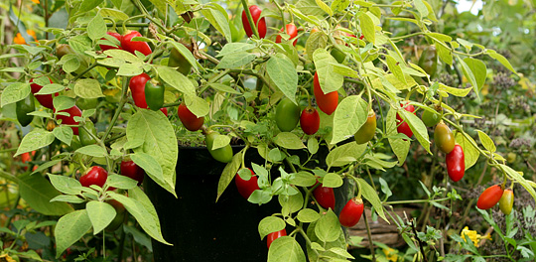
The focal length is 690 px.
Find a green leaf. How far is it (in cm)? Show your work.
Location: (156, 142)
Opposite edges: (140, 109), (174, 195)
Apparent span = √((174 - 140)² + (195 - 109)²) = 92 px
Real span ≈ 8.1 cm
Distance = focal length × real span / apparent span = 690 × 8.1 / 92 = 60.8 cm
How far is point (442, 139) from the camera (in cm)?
67.1
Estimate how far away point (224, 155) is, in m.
0.662
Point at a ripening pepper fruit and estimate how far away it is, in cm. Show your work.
Location: (325, 98)
Opposite edges: (315, 72), (334, 111)
Apparent span = √((334 - 315)² + (111 - 72)²) = 43 px
Real span ≈ 3.9 cm
Distance = focal length × real span / apparent span = 690 × 3.9 / 43 = 62.6 cm
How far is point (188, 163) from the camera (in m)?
0.711
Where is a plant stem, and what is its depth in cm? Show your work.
Location: (415, 201)
Opposite edges: (383, 203), (450, 198)
Apparent span = √((450 - 383)² + (203 - 198)²) = 67 px
Real span ≈ 7.5 cm
Distance = focal length × real span / apparent span = 690 × 7.5 / 67 = 77.2 cm
